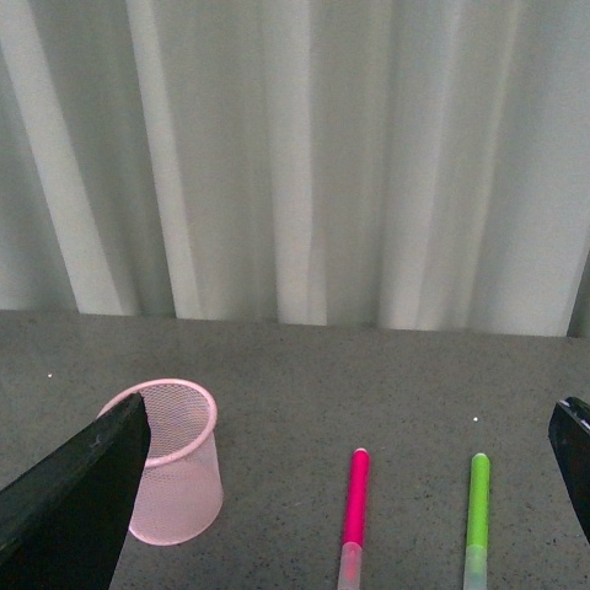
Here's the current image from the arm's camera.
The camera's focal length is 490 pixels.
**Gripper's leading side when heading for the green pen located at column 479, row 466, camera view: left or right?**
right

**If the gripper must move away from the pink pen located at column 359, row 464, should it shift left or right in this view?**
left

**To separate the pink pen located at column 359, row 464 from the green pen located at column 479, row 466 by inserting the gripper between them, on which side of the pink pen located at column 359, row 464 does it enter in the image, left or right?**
right

